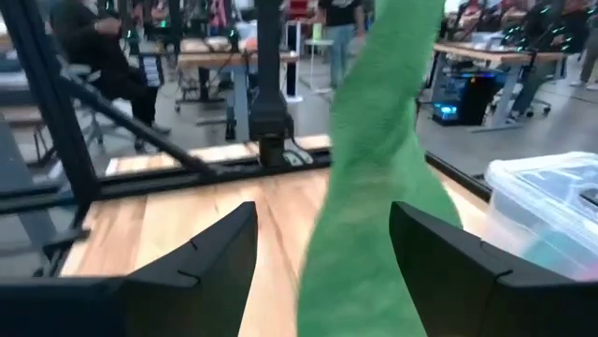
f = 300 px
With respect to the gripper tips, the lateral displacement of the hanging strip at pixel (374, 206) is 2.3 cm right.
Along the tool axis, the hanging strip at pixel (374, 206) sits beyond the tool tip by 2.4 cm.
